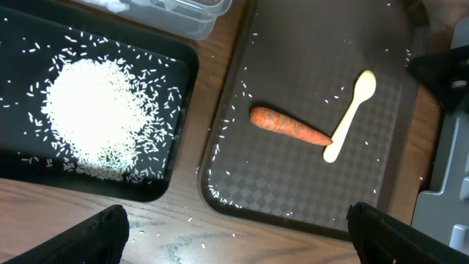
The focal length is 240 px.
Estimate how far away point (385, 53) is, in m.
0.382
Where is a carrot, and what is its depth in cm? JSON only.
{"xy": [272, 121], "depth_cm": 31.1}
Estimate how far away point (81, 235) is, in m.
0.069
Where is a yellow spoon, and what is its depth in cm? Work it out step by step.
Position in the image: (365, 85)
Opposite edges: (327, 162), (372, 73)
Span in the image = √((372 − 327)² + (162 − 73)²) = 100 px
Real span ≈ 16.0 cm
Depth = focal length × real span ÷ span in the image = 240 × 16.0 ÷ 100 = 38.4 cm
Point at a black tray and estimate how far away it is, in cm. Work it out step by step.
Position in the image: (47, 18)
Opposite edges: (72, 189), (102, 17)
Span in the image = √((102 − 72)² + (189 − 17)²) = 175 px
Real span ≈ 20.4 cm
Depth = focal length × real span ÷ span in the image = 240 × 20.4 ÷ 175 = 28.0 cm
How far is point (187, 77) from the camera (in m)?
0.312
